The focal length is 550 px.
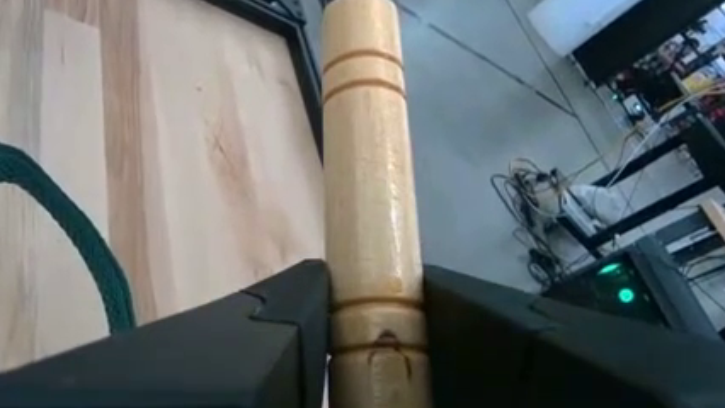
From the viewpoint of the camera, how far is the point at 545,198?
3634mm

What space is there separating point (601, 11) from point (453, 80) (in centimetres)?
220.0

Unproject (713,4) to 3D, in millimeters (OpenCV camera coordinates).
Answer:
(2893, -1658, 4757)

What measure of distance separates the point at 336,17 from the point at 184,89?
0.40 metres

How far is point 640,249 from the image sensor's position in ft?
8.93

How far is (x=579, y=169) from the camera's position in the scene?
14.406 feet

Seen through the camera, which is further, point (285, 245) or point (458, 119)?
point (458, 119)

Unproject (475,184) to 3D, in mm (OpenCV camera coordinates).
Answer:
(621, -111, 3142)

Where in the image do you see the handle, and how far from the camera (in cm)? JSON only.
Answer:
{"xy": [375, 293], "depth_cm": 8.9}

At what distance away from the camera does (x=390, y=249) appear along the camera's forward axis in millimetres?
92

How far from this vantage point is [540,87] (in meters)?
5.07

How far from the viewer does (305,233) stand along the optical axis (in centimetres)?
48.7

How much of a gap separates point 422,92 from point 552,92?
2.27 meters

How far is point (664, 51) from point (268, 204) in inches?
214.13

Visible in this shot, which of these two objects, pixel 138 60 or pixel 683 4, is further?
pixel 683 4

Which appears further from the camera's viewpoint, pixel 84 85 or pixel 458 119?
pixel 458 119

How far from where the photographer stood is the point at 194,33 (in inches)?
20.78

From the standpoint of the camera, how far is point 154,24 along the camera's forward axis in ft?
1.61
